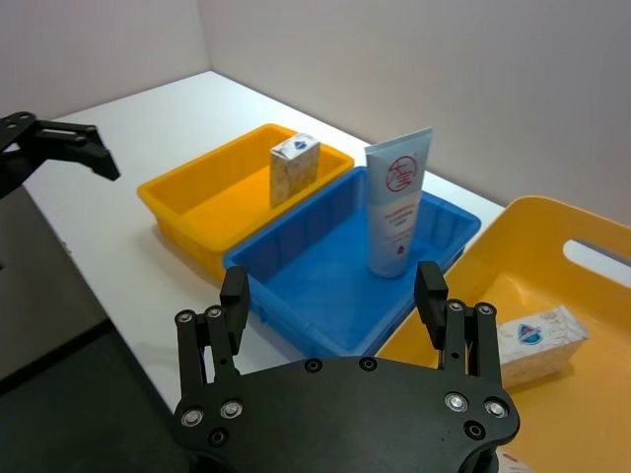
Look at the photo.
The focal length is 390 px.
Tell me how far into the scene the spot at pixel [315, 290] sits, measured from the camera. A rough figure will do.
The depth is 46 cm.
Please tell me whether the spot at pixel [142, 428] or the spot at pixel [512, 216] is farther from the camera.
It's the spot at pixel [142, 428].
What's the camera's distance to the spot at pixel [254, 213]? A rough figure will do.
It's 57 cm away.
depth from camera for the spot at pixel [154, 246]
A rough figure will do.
Depth: 53 cm.
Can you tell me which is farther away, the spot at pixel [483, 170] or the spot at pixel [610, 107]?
Probably the spot at pixel [483, 170].
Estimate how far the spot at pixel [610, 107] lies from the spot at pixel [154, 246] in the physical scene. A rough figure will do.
It's about 56 cm.
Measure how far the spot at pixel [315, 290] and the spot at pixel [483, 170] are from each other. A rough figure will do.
Around 29 cm.
